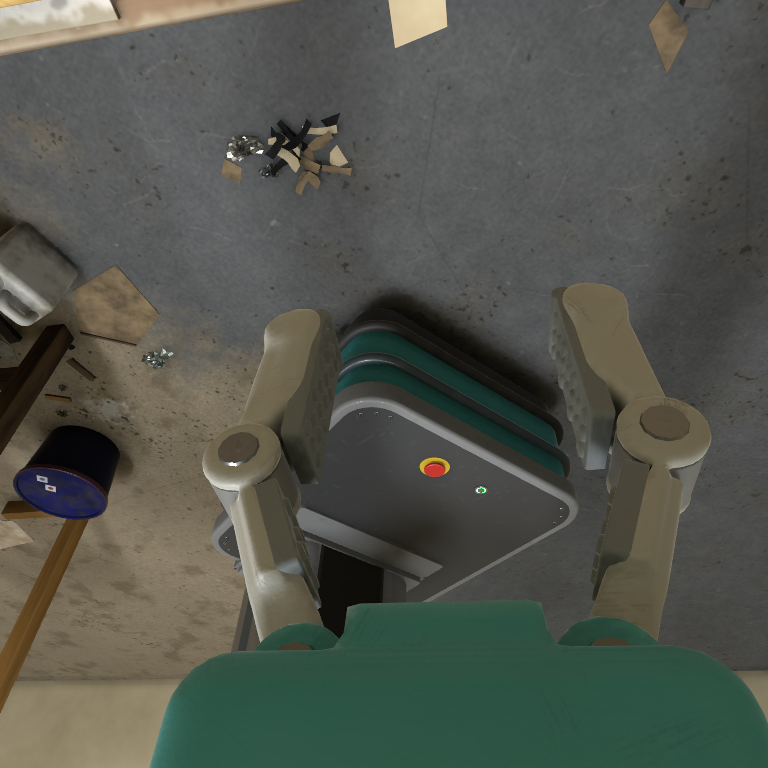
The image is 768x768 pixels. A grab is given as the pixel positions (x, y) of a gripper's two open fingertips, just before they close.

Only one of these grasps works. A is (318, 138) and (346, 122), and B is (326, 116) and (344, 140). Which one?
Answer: B

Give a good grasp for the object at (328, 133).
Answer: [[320, 120], [343, 141]]

